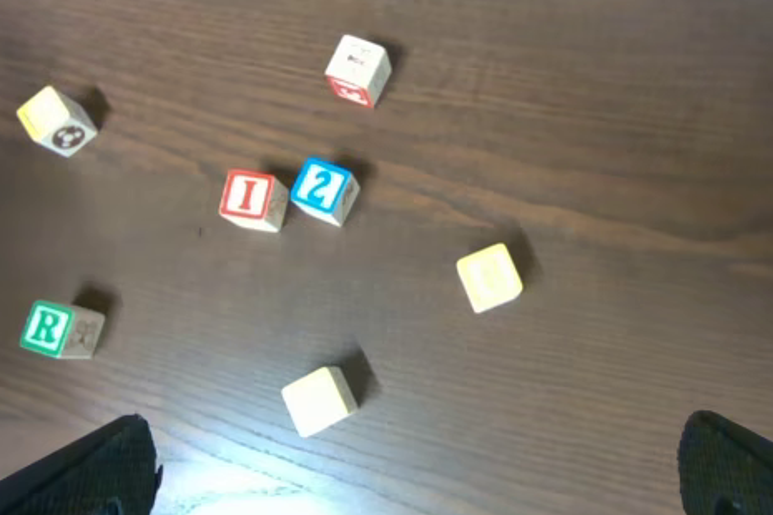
Which way should a wrist camera swing, right or left, to re-center its view from the yellow block at pixel 489,276 to the cube at pixel 359,67?
left
Which of the yellow block at pixel 489,276 or the cube at pixel 359,67 has the larger y coordinate if y increases upward in the image?
the cube
A hand sweeping in sideways from the left side of the frame would come level with which one first, the cube at pixel 359,67 or the yellow block at pixel 489,276?
the cube
Sorting by position in the frame with the highest in the image listed first, which of the cube at pixel 359,67 or the yellow block at pixel 489,276 comes first?
the cube
